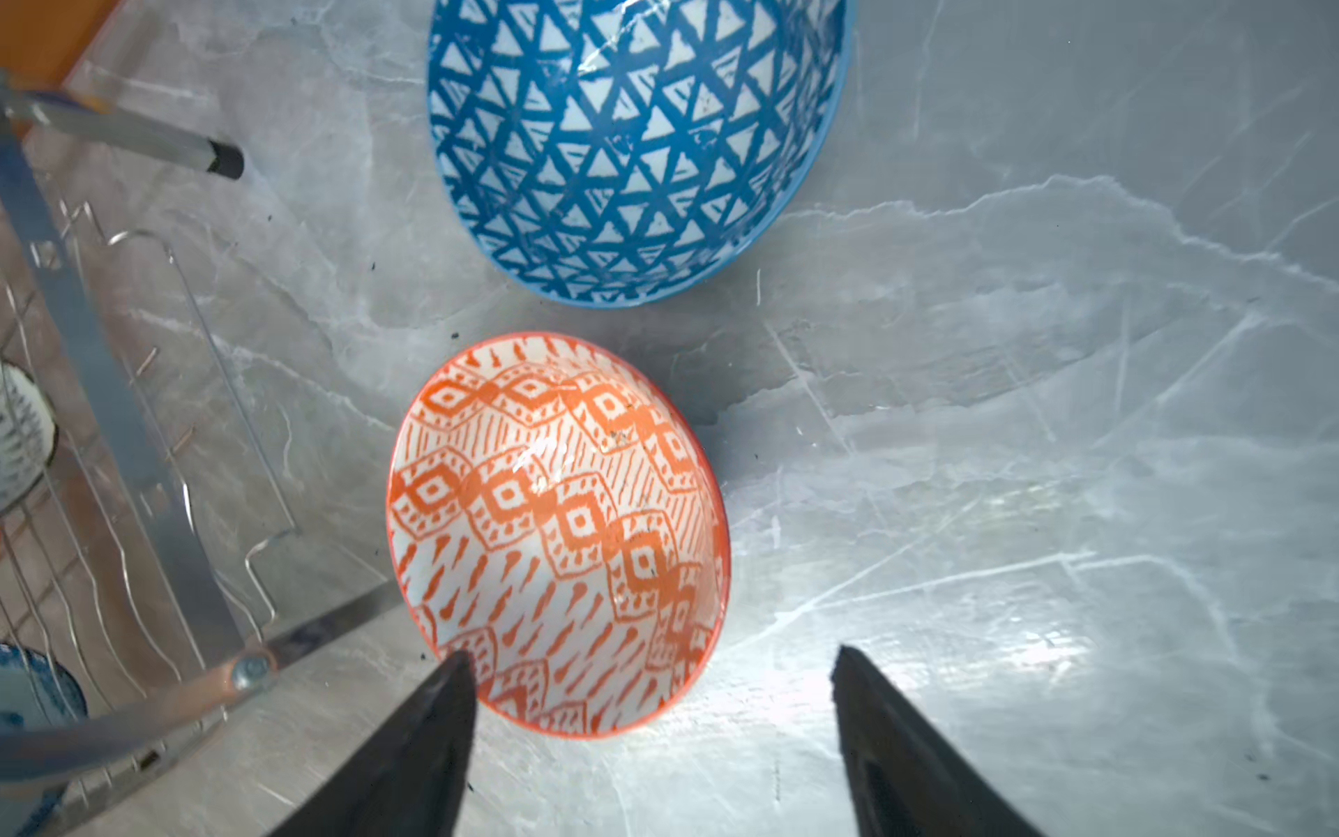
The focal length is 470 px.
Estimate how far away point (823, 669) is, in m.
0.173
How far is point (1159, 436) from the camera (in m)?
0.135
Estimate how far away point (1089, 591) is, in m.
0.144
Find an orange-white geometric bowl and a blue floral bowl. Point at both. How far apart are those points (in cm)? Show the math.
Orange-white geometric bowl: pixel (555, 510), depth ≈ 19.2 cm
Blue floral bowl: pixel (630, 123), depth ≈ 16.7 cm
Difference in the image plane ≈ 13.7 cm
Depth difference = 19.2 - 16.7 = 2.5 cm
Straight-line distance = √(difference in the image plane² + depth difference²) = √(13.7² + 2.5²) = 13.9 cm
